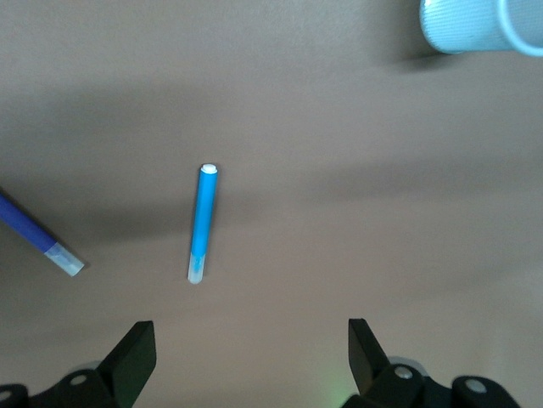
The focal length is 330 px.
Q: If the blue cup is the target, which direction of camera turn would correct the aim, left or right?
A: right
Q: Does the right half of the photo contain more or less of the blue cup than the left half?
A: more
